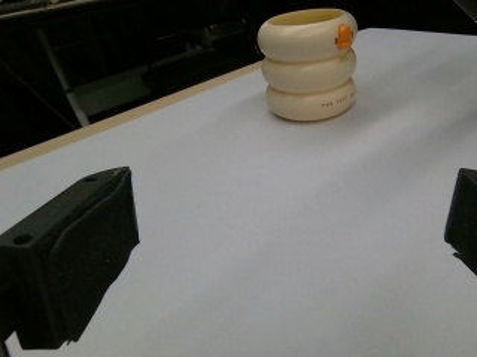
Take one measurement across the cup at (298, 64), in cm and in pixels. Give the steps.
True span ≈ 9.7 cm
Opposite edges: (263, 64), (355, 64)
Span in pixels = 355 − 263 = 92 px
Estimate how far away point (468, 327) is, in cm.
16.1
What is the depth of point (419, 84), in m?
0.41
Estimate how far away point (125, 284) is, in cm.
20.9
